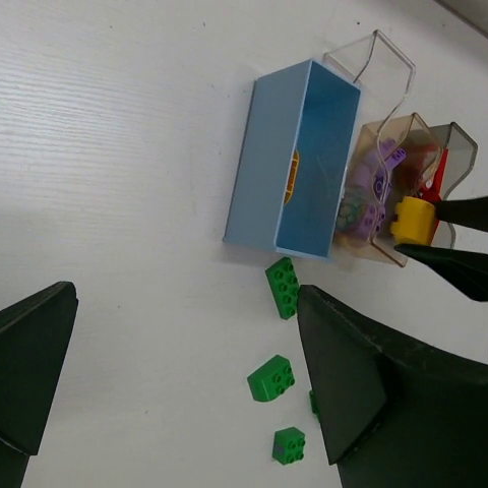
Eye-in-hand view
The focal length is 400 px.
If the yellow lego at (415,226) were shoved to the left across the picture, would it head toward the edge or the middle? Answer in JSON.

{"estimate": "the middle"}

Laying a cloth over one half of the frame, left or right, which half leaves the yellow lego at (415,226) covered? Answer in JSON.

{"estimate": "right"}

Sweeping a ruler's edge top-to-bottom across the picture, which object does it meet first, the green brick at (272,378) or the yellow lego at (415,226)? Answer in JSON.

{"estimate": "the yellow lego"}

